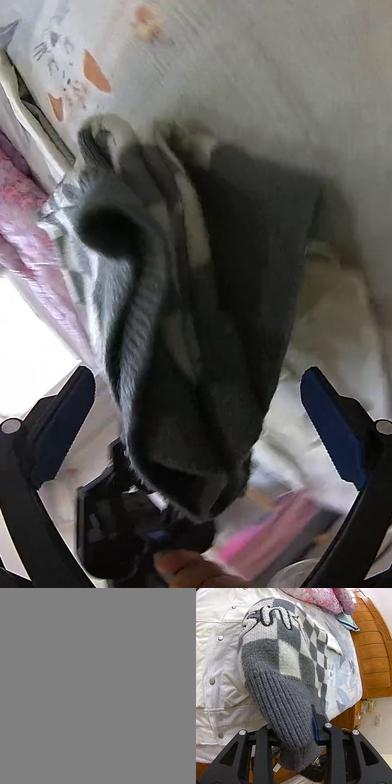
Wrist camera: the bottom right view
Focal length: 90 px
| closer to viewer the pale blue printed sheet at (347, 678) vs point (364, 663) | the pale blue printed sheet at (347, 678) |
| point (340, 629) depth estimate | 69 centimetres |
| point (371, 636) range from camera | 74 centimetres |
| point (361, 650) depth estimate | 87 centimetres |
